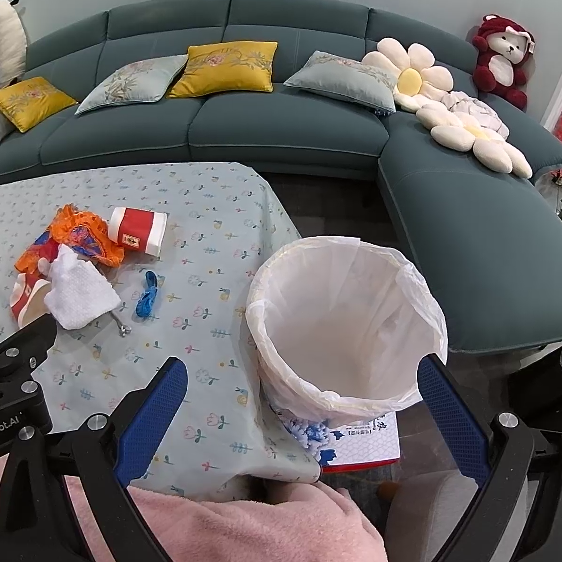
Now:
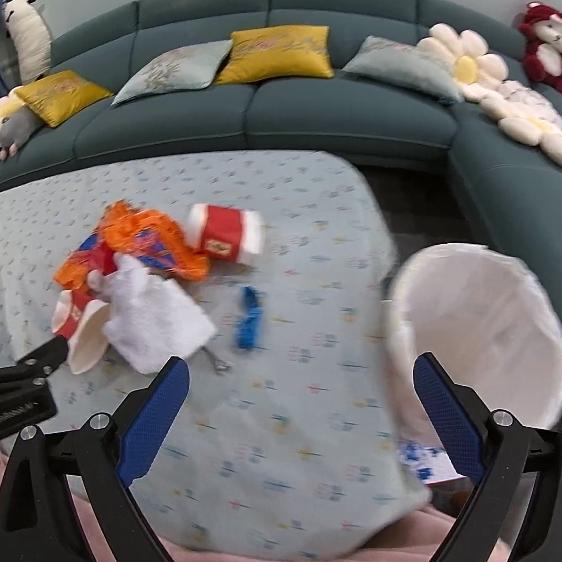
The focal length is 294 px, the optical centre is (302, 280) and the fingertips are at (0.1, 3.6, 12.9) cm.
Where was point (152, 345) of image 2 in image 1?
[74, 308]
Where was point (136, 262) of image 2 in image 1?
[69, 249]
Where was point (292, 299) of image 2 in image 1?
[183, 281]
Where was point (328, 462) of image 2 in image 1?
[195, 409]
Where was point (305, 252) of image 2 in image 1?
[201, 245]
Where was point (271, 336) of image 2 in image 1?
[163, 309]
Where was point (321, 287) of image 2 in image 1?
[207, 272]
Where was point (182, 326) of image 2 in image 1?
[96, 295]
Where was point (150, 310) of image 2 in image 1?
[74, 283]
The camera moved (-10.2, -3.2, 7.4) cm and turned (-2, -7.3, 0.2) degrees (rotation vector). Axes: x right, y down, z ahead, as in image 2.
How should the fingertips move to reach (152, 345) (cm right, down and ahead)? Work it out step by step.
Same point in image 1: (74, 308)
Lens distortion: significant, but it mostly cancels in the depth
Without the rotation = (74, 308) rotated by (2, 7.3, -0.2) degrees = (129, 296)
Disparity in y = 296 − 345 = -49 px
Pixels from centre = 296 − 280 = 16 px
Depth = (focal length × move down − pixels from centre × move ahead) / disparity = (294 × (-3.2) − 16 × 7.4) / (-49) = (-940.8 − 118.4) / (-49) = -1059.2 / (-49) = 21.6 cm
Right of the camera ≈ -12.4 cm
Down from the camera ≈ 5.4 cm
Offset = (right, down, depth) − fingertips = (-12.4, 5.4, 21.6) − (0.1, 3.6, 12.9) = (-12.5, 1.8, 8.7) cm
Between the fingers? no
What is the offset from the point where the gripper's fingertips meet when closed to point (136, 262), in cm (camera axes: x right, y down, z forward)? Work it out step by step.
Same point in image 1: (69, 249)
Lens distortion: too large to triangulate
Depth by eye ≈ 24.6 cm
Right of the camera ≈ -15.9 cm
Down from the camera ≈ -1.7 cm
Offset = (right, down, depth) − fingertips = (-15.9, -1.7, 24.6) − (0.1, 3.6, 12.9) = (-16.0, -5.3, 11.7) cm
Between the fingers? no
